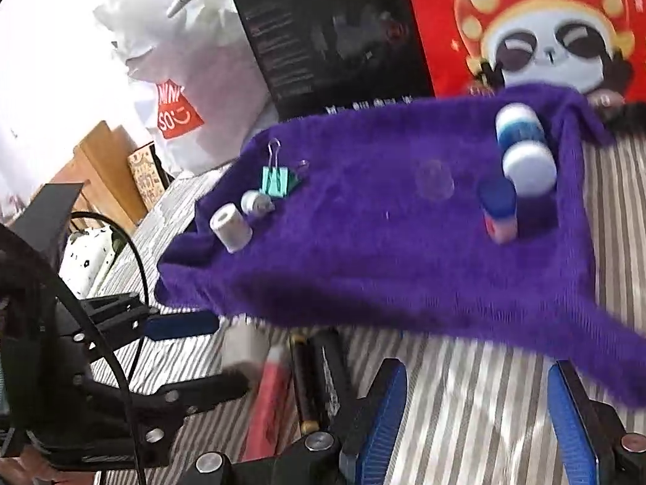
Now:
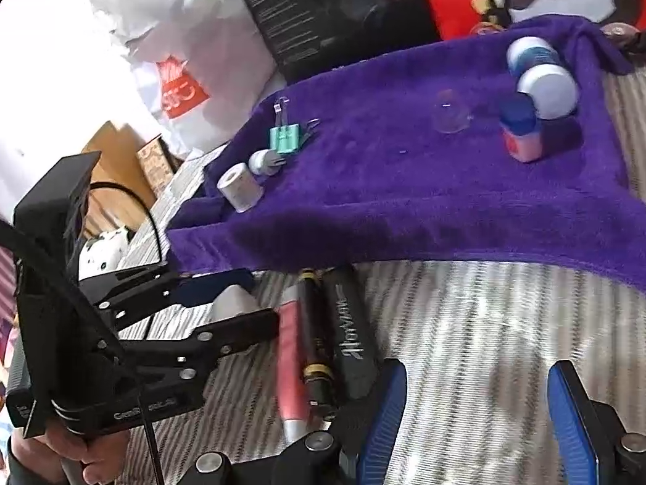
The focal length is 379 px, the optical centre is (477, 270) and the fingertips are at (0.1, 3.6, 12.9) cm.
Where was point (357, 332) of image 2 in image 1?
[338, 394]
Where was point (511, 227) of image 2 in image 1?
[481, 315]
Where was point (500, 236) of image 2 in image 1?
[471, 321]
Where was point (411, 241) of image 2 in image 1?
[391, 316]
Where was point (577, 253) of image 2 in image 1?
[538, 342]
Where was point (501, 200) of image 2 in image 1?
[474, 295]
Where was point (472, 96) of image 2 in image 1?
[458, 160]
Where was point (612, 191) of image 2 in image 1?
[574, 295]
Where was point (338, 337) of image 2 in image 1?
[322, 396]
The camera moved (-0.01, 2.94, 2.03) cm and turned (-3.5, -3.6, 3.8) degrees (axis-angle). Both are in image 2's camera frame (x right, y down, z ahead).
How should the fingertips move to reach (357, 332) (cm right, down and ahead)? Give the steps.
Same point in image 1: (338, 394)
Lens distortion: too large to triangulate
Estimated depth ≈ 16.8 cm
Right of the camera ≈ -5.6 cm
Down from the camera ≈ 2.9 cm
Offset = (right, down, depth) - fingertips = (-5.6, 2.9, 16.8) - (0.1, 3.6, 12.9) = (-5.7, -0.7, 3.9) cm
Between the fingers? no
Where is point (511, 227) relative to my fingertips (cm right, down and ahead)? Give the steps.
Same point in image 1: (481, 315)
Lens distortion: small
With the camera's turn undone = (481, 315) rotated by (3.5, 3.6, -3.8) degrees = (507, 291)
Disparity in y = 291 - 227 = 64 px
Pixels from centre = 291 - 270 = 21 px
Depth = (focal length * move down - pixels from centre * move ahead) / disparity = (379 * 2.94 - 21 * 2.03) / 64 = (1114.26 - 42.63) / 64 = 1071.63 / 64 = 16.7 cm
Right of the camera = (x - centre x) * depth / focal length = (511 - 477) * 16.7 / 379 = 1.5 cm
Down from the camera = (y - centre y) * depth / focal length = (227 - 270) * 16.7 / 379 = -1.9 cm
Offset = (right, down, depth) - fingertips = (1.5, -1.9, 16.7) - (0.1, 3.6, 12.9) = (1.4, -5.5, 3.8) cm
Between the fingers? no
